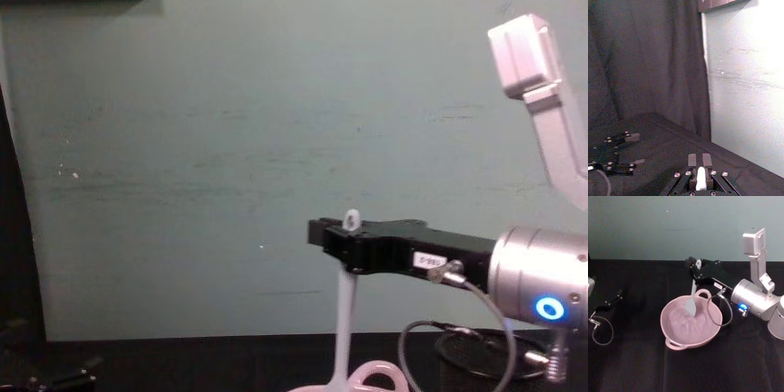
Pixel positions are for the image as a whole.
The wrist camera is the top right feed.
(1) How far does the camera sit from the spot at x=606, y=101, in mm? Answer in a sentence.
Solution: The spot at x=606, y=101 sits about 755 millimeters away.
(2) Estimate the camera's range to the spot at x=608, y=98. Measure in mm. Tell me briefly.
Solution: Approximately 759 millimeters.
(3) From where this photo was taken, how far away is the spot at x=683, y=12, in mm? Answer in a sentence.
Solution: It's roughly 777 millimeters from the lens.
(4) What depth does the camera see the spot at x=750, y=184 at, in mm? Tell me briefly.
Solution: 374 millimeters.
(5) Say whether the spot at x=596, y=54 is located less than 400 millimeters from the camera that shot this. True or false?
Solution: False
